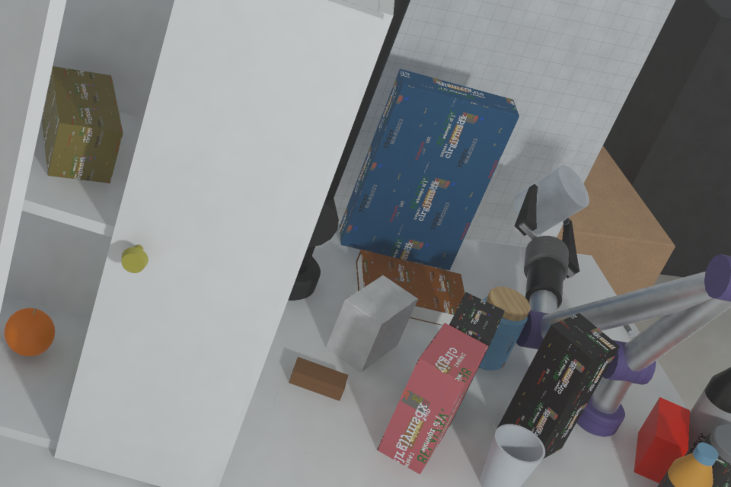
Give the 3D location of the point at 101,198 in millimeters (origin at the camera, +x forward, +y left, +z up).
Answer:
(1317, 281, 48)

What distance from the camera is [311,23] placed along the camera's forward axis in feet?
3.721

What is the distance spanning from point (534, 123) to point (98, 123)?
1.082 m

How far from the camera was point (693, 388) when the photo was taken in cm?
345.3

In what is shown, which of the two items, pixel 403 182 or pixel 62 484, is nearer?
pixel 62 484

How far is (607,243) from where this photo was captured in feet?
10.514

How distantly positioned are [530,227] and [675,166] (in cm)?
179.0

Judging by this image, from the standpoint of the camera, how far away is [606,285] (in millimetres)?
2184

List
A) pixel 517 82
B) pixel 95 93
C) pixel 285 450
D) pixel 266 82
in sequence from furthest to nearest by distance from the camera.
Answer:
pixel 517 82 → pixel 285 450 → pixel 95 93 → pixel 266 82

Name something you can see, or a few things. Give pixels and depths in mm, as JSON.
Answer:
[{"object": "book", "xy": [417, 281], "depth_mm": 1952}, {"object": "mug", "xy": [556, 198], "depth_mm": 2075}]

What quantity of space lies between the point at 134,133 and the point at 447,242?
71.7cm

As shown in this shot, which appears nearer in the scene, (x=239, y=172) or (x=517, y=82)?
(x=239, y=172)

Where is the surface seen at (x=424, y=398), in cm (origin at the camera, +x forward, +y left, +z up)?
(157.3, -7.5, -19.7)

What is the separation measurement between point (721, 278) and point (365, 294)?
493mm

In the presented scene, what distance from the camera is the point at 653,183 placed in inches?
144.60

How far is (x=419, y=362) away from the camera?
155.4 centimetres

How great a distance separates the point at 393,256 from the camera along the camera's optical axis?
2.032 metres

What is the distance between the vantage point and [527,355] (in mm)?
1930
